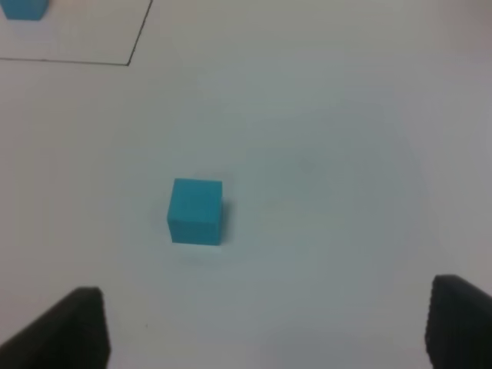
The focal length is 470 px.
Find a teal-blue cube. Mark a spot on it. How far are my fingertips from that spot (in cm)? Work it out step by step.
Where the fingertips would meet: pixel (257, 301), depth ≈ 12.0 cm
Teal-blue cube: pixel (195, 207), depth ≈ 37.6 cm
Ahead = object depth - fingertip depth = 37.6 - 12.0 = 25.6 cm
Right of the fingertips ≈ -4.4 cm
Down from the fingertips ≈ -1.2 cm
Total distance = sqrt(ahead^2 + right^2 + down^2) = sqrt(25.6^2 + (-4.4)^2 + (-1.2)^2) = 26.0 cm
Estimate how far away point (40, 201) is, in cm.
41.5
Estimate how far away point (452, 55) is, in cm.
55.8
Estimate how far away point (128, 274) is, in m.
0.374
